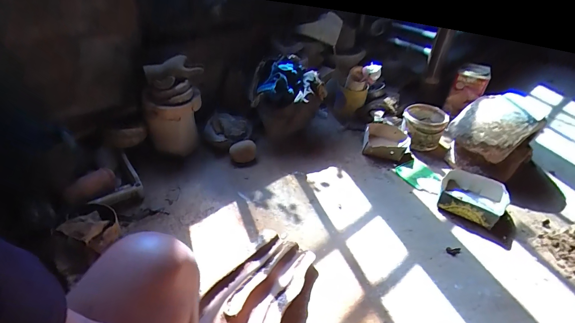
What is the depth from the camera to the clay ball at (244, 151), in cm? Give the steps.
Opposite edges: (228, 151), (256, 151)
True size parallel to the image plane ≈ 11.2 cm
Apparent size = 256 − 228 = 28 px
Focal length ≈ 320 px
Depth = focal length × true size ÷ apparent size = 320 × 11.2 ÷ 28 = 128.0 cm
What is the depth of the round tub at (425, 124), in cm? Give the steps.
Opposite edges: (401, 127), (447, 127)
True size parallel to the image plane ≈ 21.0 cm
Apparent size = 447 − 401 = 46 px
Depth = focal length × true size ÷ apparent size = 320 × 21.0 ÷ 46 = 146.1 cm
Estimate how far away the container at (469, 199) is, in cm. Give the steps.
Opposite edges: (441, 183), (505, 210)
True size parallel to the image plane ≈ 24.8 cm
Apparent size = √((505 − 441)² + (210 − 183)²) = 69 px
Depth = focal length × true size ÷ apparent size = 320 × 24.8 ÷ 69 = 115.0 cm
